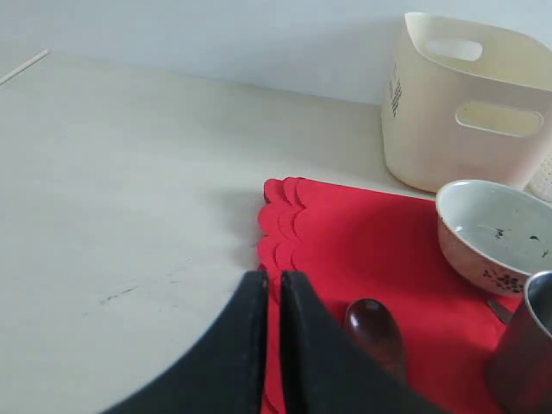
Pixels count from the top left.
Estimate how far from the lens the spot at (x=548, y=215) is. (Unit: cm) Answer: 39.8
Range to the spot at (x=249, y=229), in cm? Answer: 39.6
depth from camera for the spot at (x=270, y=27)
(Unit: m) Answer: 0.604
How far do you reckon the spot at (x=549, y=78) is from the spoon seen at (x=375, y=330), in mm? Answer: 396
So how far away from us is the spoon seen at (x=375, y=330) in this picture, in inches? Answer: 12.1
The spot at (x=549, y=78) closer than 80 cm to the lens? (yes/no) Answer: Yes.
